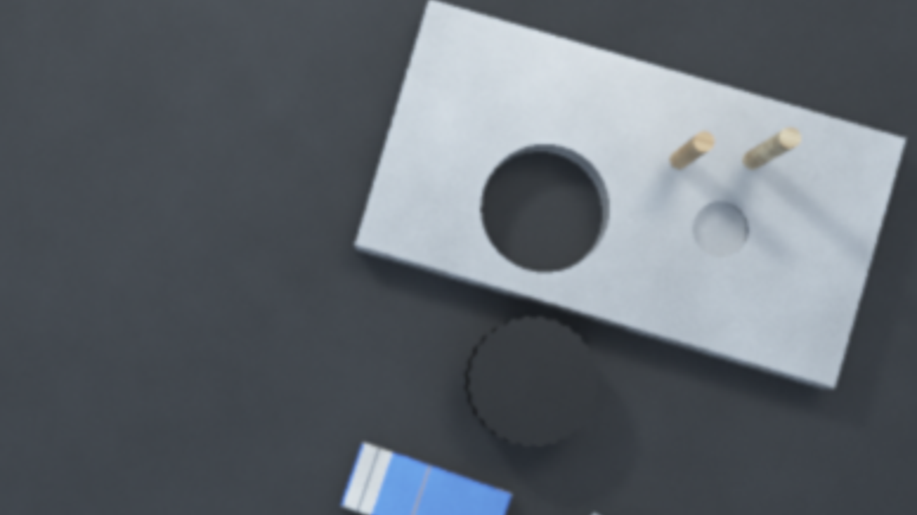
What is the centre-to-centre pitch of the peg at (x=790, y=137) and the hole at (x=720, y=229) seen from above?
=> Approximately 2.5 cm
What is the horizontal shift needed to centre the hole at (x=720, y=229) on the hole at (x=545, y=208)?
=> Approximately 5.9 cm
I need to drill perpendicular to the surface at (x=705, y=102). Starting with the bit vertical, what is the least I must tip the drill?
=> Approximately 0 deg
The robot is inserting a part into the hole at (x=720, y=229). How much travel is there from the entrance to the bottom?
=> Approximately 0.3 cm
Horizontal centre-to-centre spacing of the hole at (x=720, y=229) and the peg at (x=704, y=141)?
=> Approximately 2.7 cm
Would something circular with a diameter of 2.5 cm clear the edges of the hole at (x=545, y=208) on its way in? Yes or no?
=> Yes
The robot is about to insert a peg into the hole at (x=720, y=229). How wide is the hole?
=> Approximately 1.9 cm
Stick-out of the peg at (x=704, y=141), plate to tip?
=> Approximately 3.6 cm
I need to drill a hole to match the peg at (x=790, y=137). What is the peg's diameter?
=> Approximately 0.7 cm
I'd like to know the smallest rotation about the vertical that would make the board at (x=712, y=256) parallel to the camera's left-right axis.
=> Approximately 16 deg
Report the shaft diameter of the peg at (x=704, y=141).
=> Approximately 0.6 cm
